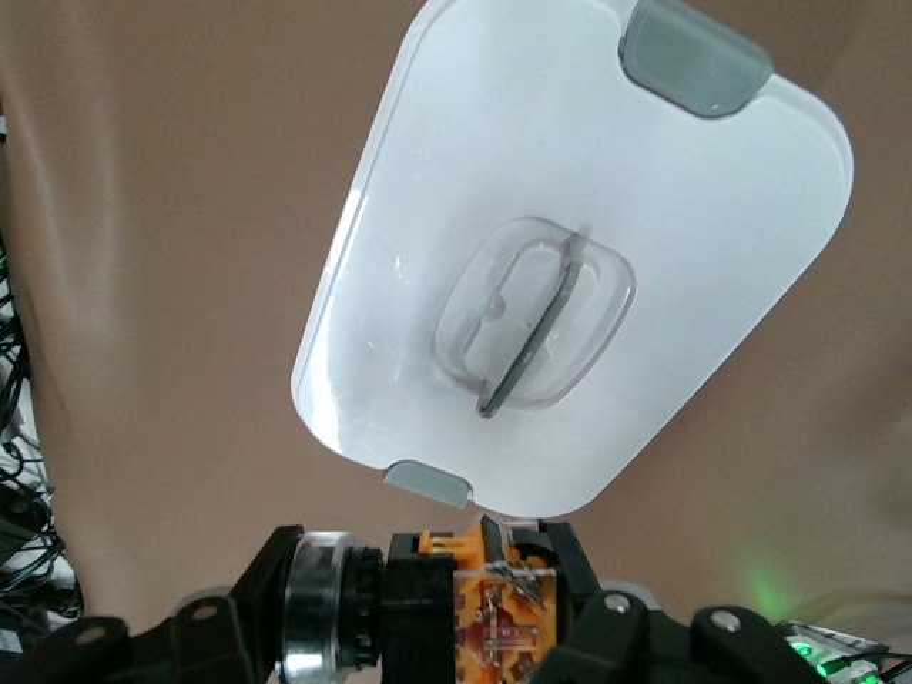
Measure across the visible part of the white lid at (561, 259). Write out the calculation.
True span ~ 23.4 cm
Edges: (354, 182), (749, 330)
Apparent span = sqrt((749 - 354)**2 + (330 - 182)**2) = 422 px
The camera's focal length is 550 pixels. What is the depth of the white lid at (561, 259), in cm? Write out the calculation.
Distance = focal length * true span / apparent span = 550 * 23.4 / 422 = 30.5 cm
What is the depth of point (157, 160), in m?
0.438
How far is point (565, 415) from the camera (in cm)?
35.8
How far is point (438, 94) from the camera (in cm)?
25.2
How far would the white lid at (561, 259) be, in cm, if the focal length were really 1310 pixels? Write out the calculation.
Distance = focal length * true span / apparent span = 1310 * 23.4 / 422 = 72.6 cm
